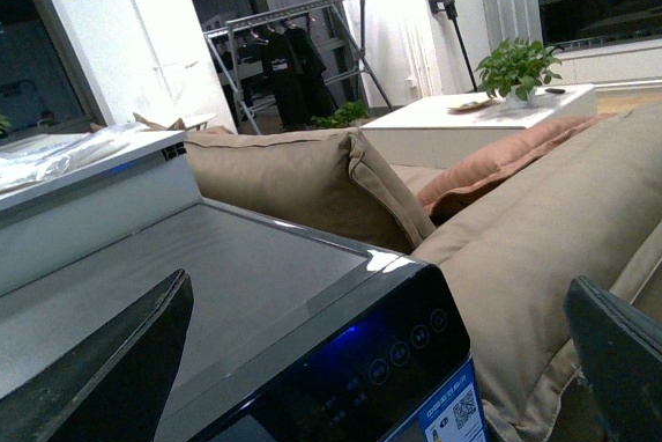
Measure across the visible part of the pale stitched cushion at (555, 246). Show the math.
Physical size ≈ 27.3 cm
Edges: (482, 199), (635, 297)
Size in the image = √((635 - 482)² + (297 - 199)²) = 182 px
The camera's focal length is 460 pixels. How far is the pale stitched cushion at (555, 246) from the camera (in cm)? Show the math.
Distance = focal length × physical size / size in the image = 460 × 27.3 / 182 = 69.0 cm
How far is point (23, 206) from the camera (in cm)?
63.5
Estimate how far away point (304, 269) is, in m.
0.443
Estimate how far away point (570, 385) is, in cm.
51.5
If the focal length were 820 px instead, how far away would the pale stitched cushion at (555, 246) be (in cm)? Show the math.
Distance = focal length × physical size / size in the image = 820 × 27.3 / 182 = 123.0 cm
